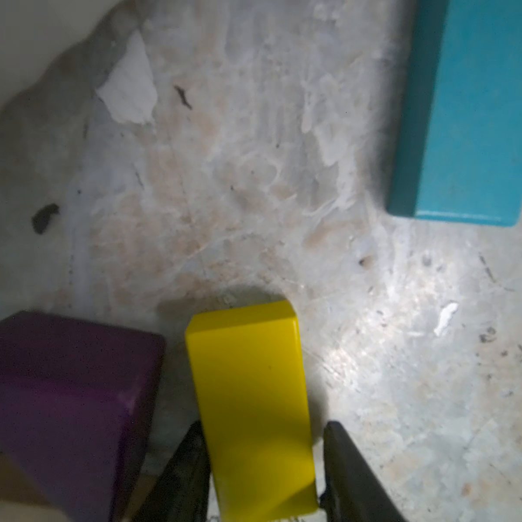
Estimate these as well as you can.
Question: Suppose the purple triangle gets bumped rightward in the photo. Does that move it toward the centre?
Answer: yes

Question: Turned a quarter turn counterclockwise, would the purple triangle sit above the blue block @ column 485, row 46 in the picture?
Answer: no

